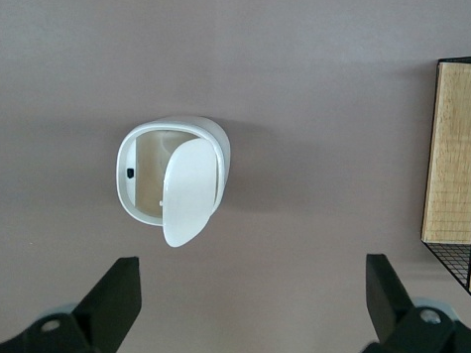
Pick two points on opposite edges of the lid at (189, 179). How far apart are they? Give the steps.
Physical size ≈ 11.8 cm
Edge pixels: (186, 242), (192, 140)
Size in pixels = √((192 − 186)² + (242 − 140)²) = 102 px
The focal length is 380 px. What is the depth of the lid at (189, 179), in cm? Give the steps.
Distance = focal length × physical size ÷ size in pixels = 380 × 11.8 ÷ 102 = 44.0 cm
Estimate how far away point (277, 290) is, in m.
0.646
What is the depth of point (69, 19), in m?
0.581
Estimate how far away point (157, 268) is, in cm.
63.6
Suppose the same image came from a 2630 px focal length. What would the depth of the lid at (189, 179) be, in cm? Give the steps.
Distance = focal length × physical size ÷ size in pixels = 2630 × 11.8 ÷ 102 = 304.3 cm
